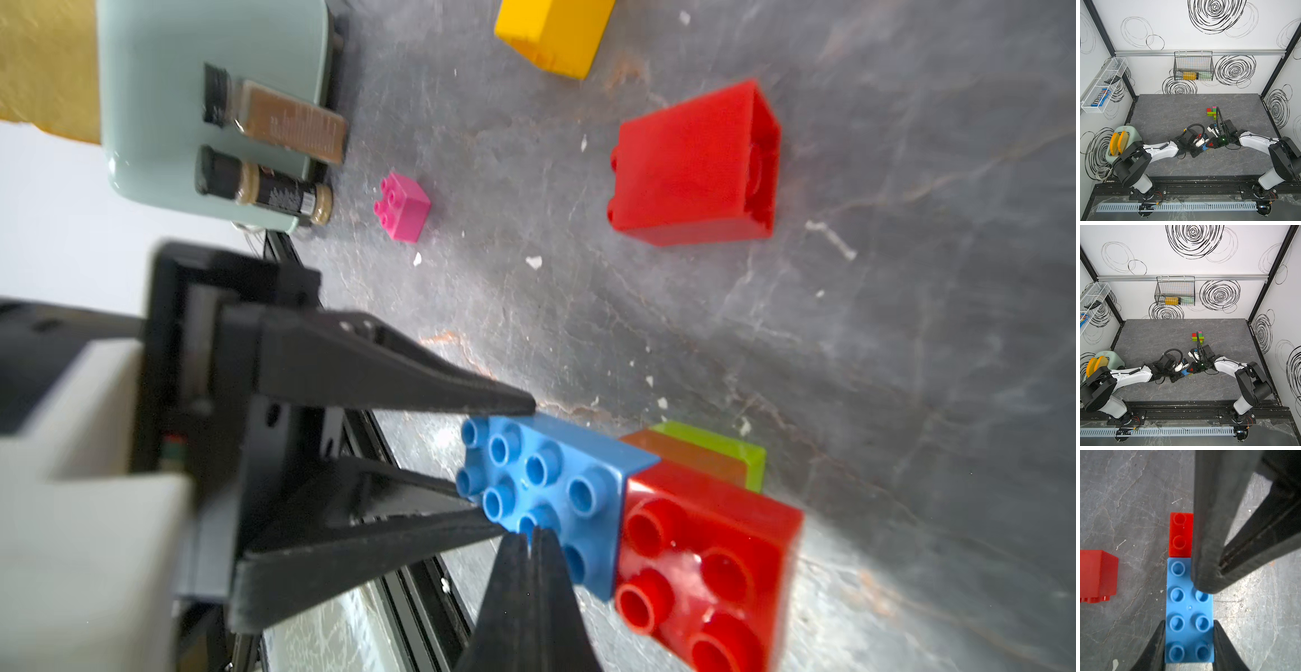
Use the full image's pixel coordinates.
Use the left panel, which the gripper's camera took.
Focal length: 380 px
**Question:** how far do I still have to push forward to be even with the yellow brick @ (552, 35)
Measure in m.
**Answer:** About 0.119 m

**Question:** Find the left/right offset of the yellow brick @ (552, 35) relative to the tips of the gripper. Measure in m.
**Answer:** 0.008 m to the right

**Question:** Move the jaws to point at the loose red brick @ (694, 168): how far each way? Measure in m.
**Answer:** 0.045 m to the right / 0.080 m up

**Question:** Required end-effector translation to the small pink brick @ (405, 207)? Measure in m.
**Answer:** 0.083 m to the left / 0.047 m up / 0.193 m forward

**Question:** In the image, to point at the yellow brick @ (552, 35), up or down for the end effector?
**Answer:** Up

